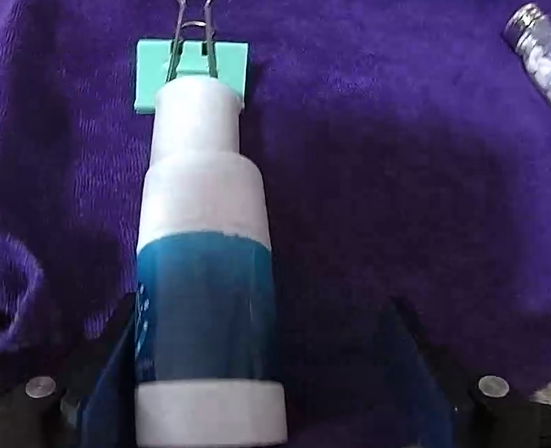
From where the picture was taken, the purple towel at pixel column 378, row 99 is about 6.8 inches away.
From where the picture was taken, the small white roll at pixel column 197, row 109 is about 4.7 inches away.
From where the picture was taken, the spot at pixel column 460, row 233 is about 6.0 inches away.
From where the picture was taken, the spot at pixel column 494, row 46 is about 8.3 inches away.
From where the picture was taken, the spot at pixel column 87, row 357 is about 3.3 inches away.
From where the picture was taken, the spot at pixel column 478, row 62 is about 7.8 inches away.
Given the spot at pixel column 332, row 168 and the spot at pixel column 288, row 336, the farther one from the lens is the spot at pixel column 332, row 168.
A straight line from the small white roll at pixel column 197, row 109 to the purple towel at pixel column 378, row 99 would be 3.4 inches long.
